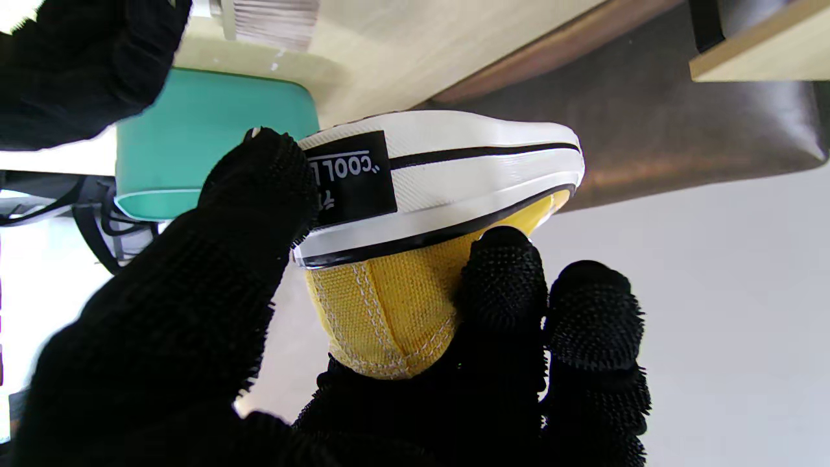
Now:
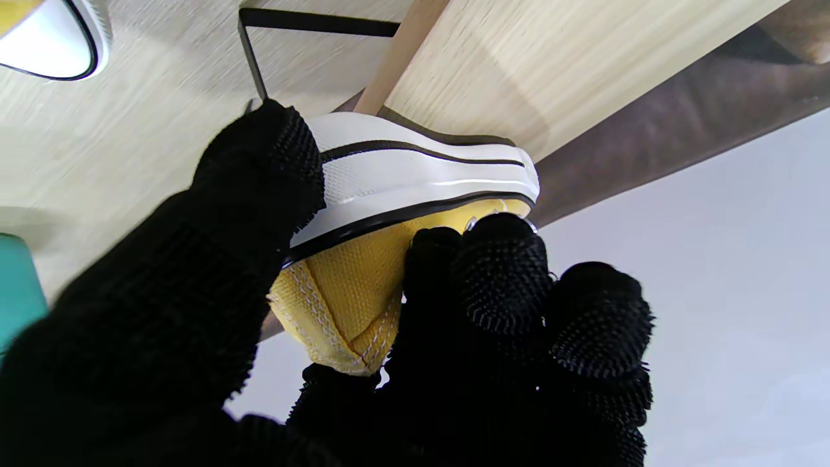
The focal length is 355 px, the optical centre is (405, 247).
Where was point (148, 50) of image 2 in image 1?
out of view
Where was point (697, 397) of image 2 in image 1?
out of view
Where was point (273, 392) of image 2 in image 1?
hidden
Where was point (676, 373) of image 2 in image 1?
out of view
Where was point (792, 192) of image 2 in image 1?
out of view
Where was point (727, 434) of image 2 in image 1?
out of view
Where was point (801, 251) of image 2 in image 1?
out of view
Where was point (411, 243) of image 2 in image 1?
moved
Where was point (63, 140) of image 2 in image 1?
out of view
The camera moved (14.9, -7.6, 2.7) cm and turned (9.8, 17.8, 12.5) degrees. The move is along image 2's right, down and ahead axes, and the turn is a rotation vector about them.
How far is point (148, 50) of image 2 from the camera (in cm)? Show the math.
Match in image 1: out of view, so can't triangulate
Depth by eye ≈ 25.5 cm
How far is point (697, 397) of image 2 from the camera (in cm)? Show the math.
Match in image 1: out of view, so can't triangulate
Depth by eye ≈ 28.0 cm
